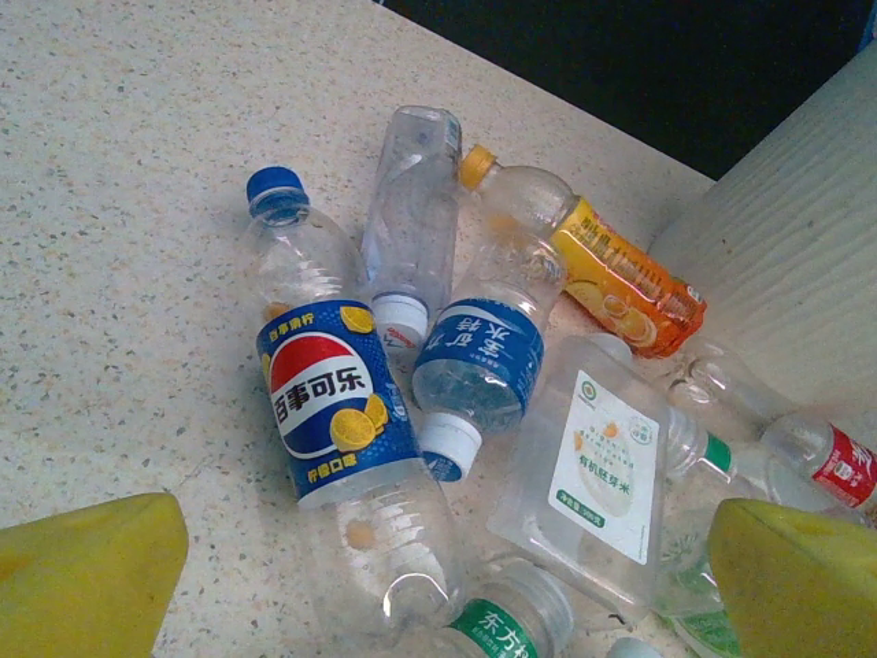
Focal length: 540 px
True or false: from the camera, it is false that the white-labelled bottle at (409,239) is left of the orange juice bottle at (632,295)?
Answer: false
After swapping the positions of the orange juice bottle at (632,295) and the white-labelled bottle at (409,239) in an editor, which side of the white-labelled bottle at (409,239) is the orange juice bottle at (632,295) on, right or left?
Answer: left
